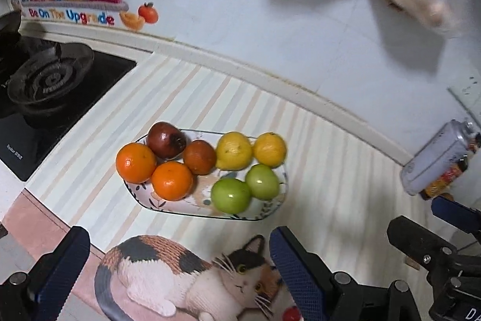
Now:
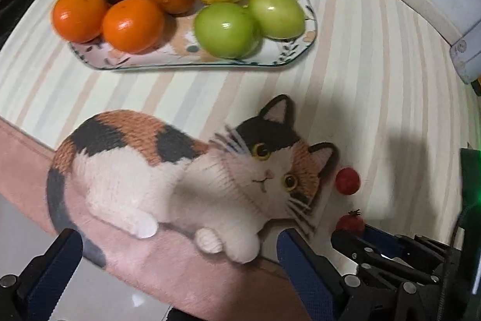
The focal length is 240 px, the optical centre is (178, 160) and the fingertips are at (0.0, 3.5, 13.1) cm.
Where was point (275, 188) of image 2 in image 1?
[249, 290]
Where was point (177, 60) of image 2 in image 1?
[197, 211]
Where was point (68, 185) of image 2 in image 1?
[114, 278]
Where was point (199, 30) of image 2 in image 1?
[214, 197]
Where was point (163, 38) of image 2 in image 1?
[189, 192]
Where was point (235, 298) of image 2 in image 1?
out of view
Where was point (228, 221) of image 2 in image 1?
[220, 308]
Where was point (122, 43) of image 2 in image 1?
[165, 195]
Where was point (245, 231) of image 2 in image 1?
[230, 314]
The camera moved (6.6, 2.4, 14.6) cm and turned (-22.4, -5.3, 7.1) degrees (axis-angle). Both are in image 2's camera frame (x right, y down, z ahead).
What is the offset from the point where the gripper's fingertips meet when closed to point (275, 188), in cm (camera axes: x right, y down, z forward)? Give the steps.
Match in image 1: (249, 290)
Lens distortion: too large to triangulate
Depth by eye ≈ 20.5 cm
Right of the camera ≈ 8.9 cm
Down from the camera ≈ 2.6 cm
From the fingertips = (right, down, depth) - fingertips = (8.9, 2.6, 20.5) - (0.0, 3.5, 13.1) = (8.9, -0.9, 7.4) cm
Between the fingers? no
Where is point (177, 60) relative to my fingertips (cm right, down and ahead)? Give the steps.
Match in image 1: (197, 211)
Lens distortion: too large to triangulate
Depth by eye ≈ 21.4 cm
Right of the camera ≈ 0.0 cm
Down from the camera ≈ -9.5 cm
From the fingertips = (right, down, depth) - fingertips = (0.0, -9.5, 21.4) - (0.0, 3.5, 13.1) = (0.0, -13.0, 8.3) cm
Between the fingers? no
